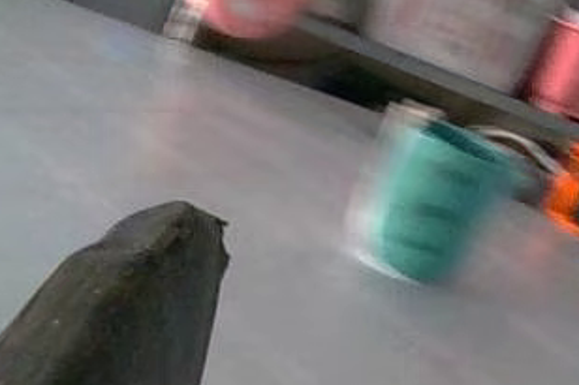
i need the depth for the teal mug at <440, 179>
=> Estimated at 46.4 cm.
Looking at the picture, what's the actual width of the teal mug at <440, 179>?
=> 8.1 cm
